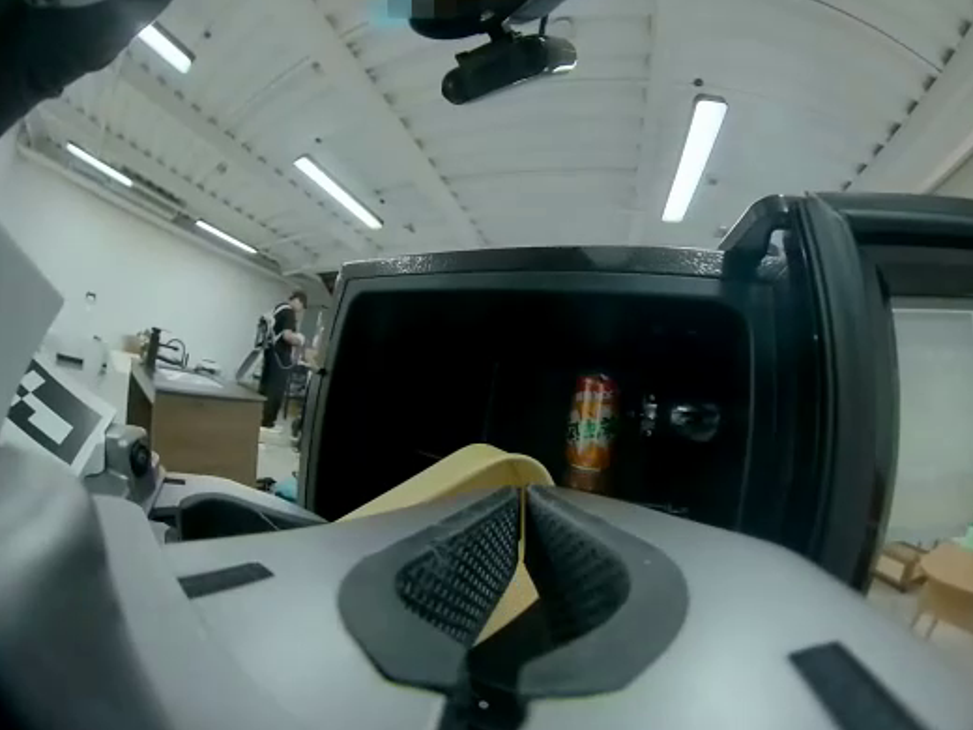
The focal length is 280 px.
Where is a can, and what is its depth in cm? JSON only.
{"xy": [590, 416], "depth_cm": 31.4}
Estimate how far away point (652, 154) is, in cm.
224.4
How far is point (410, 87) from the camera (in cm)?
187.1
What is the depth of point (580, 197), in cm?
312.8
